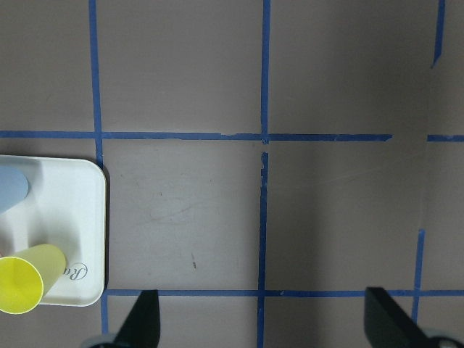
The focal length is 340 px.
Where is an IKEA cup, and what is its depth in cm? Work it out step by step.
Position in the image: (36, 264)
Edges: (32, 246), (32, 308)
Apparent size = 308 - 246 = 62 px
Physical size: about 8.2 cm
Depth = focal length * physical size / apparent size = 340 * 8.2 / 62 = 45.0 cm
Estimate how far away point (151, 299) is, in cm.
13.5
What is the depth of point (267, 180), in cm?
49.2
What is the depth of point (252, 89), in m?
0.474
